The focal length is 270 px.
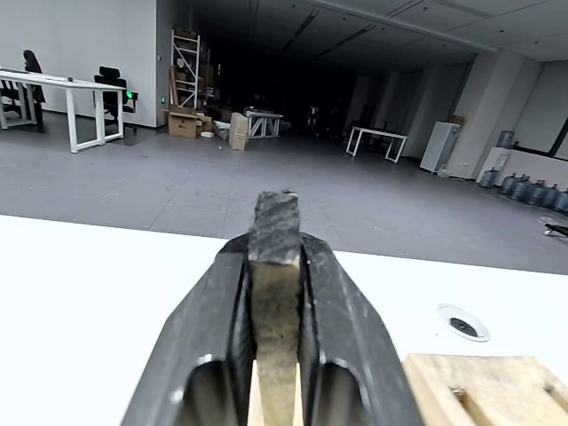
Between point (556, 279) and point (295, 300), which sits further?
point (556, 279)

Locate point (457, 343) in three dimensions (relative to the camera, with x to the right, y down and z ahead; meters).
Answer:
(0.177, 0.120, 0.277)

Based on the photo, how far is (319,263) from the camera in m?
0.07

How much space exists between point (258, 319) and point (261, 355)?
1.3 centimetres

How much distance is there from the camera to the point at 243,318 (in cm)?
6.2

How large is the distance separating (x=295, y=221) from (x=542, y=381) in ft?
0.93

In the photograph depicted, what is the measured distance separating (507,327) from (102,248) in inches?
19.20

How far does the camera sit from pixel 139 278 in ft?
0.93

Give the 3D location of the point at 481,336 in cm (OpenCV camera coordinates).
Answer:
(21.5, 12.0, 29.4)

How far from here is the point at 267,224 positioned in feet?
0.23

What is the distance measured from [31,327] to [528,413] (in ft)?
1.24

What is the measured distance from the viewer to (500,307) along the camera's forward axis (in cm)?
35.2

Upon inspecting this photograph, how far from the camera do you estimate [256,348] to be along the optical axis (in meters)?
0.07

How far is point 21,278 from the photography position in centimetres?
25.3

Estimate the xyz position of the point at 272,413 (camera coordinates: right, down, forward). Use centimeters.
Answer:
(-0.4, 6.4, 9.2)

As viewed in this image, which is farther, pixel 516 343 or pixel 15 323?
pixel 516 343

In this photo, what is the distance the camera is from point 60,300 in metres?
0.24

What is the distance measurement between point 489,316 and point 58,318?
0.45 meters

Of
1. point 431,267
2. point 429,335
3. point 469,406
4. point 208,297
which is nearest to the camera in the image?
point 208,297

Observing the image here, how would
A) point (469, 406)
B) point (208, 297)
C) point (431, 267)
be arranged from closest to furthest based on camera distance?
point (208, 297) < point (469, 406) < point (431, 267)

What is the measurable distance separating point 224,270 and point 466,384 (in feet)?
0.75

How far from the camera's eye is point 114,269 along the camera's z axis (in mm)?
287

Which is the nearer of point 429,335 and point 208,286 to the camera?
point 208,286
